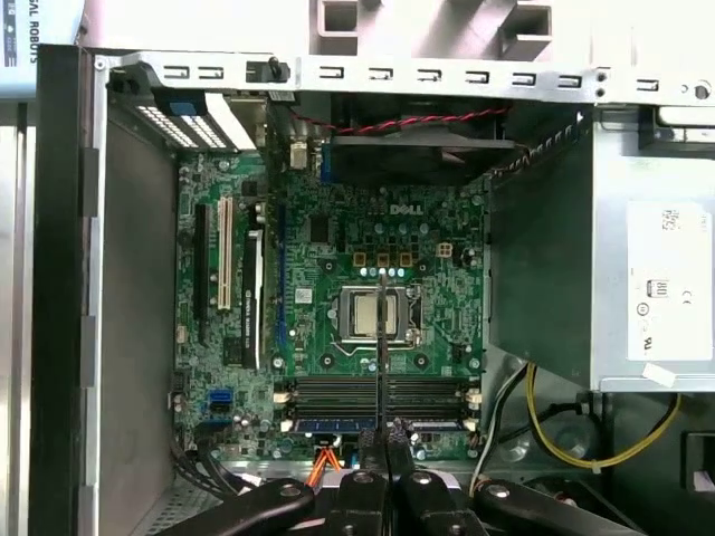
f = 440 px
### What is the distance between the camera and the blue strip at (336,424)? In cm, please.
The depth is 33.8 cm.

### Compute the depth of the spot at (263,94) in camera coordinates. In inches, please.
Close to 8.1 in.

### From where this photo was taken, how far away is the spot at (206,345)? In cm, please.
33.8 cm or so.

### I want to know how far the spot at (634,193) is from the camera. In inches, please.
The depth is 8.6 in.

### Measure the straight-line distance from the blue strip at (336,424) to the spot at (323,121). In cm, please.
22.2 cm

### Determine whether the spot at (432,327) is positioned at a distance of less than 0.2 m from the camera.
no

